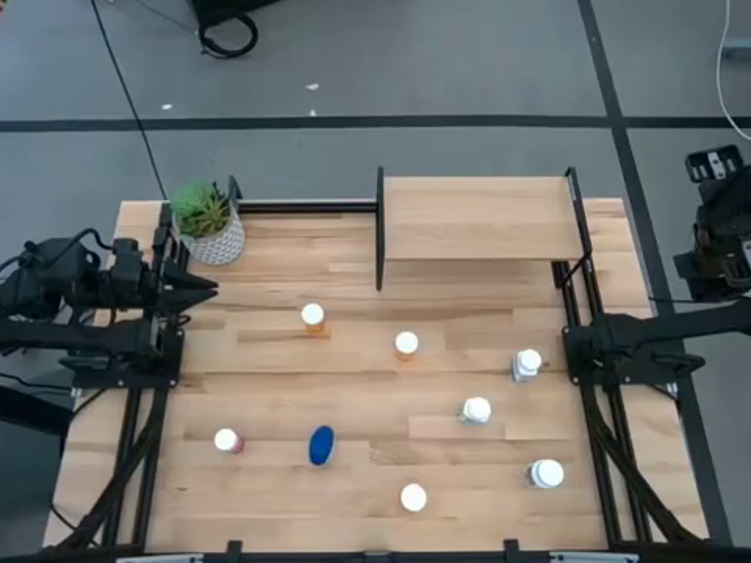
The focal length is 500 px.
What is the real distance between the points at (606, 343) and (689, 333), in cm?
13.7
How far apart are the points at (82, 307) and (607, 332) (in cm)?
87.0
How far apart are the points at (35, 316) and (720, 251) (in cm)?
89.9
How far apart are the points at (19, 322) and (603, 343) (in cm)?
103.3
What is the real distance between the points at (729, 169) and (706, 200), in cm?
7.5
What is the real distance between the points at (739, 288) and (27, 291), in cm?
87.4
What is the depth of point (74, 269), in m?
0.628
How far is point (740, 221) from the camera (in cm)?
54.6
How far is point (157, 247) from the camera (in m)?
0.722
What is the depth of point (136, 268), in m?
0.644
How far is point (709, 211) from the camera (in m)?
0.593
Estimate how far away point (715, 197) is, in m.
0.557
